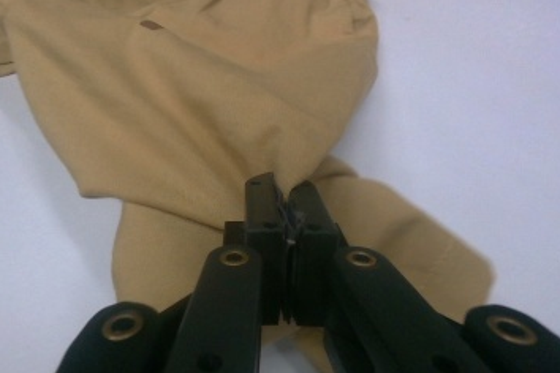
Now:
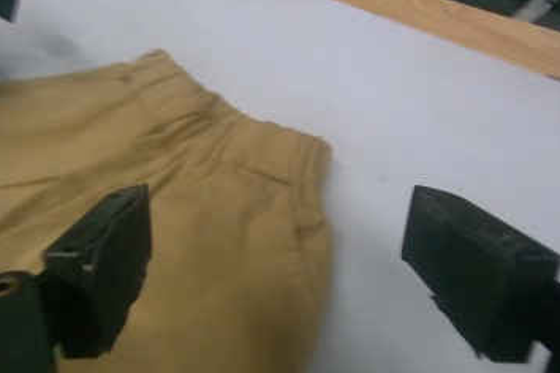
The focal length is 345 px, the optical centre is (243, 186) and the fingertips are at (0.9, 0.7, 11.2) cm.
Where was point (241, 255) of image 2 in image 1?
[306, 34]
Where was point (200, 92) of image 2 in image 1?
out of view
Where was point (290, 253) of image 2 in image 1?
[348, 35]
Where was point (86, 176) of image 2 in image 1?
out of view
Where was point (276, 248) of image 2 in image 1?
[336, 32]
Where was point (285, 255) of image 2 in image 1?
[345, 36]
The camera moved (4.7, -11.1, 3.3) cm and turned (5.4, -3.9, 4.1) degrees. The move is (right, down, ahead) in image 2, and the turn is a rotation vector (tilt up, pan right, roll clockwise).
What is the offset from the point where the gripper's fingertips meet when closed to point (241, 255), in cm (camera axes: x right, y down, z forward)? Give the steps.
In image 1: (306, 34)
Lens distortion: small
Corrected for the turn = (306, 34) rotated by (-5.4, 3.9, -4.1) degrees = (318, 65)
Disparity in y = 65 - 255 = -190 px
Pixels from centre = 65 - 186 = -121 px
Depth = (focal length · move down - pixels from centre · move ahead) / disparity = (345 · (-11.1) - (-121) · 3.3) / (-190) = (-3829.5 - (-399.3)) / (-190) = -3430.2 / (-190) = 18.1 cm
Right of the camera = (x - centre x) · depth / focal length = (241 - 243) · 18.1 / 345 = -0.1 cm
Down from the camera = (y - centre y) · depth / focal length = (255 - 186) · 18.1 / 345 = 3.6 cm
Offset = (right, down, depth) - fingertips = (-0.1, 3.6, 18.1) - (0.9, 0.7, 11.2) = (-1.0, 2.9, 6.9) cm
Between the fingers? no
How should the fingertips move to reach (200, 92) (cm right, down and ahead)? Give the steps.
In image 1: out of view, so can't triangulate
Depth by eye ≈ 24.4 cm
Right of the camera = (x - centre x) · depth / focal length = (200 - 243) · 24.4 / 345 = -3.0 cm
Down from the camera = (y - centre y) · depth / focal length = (92 - 186) · 24.4 / 345 = -6.6 cm
Offset = (right, down, depth) - fingertips = (-3.0, -6.6, 24.4) - (0.9, 0.7, 11.2) = (-3.9, -7.3, 13.2) cm
Between the fingers? no
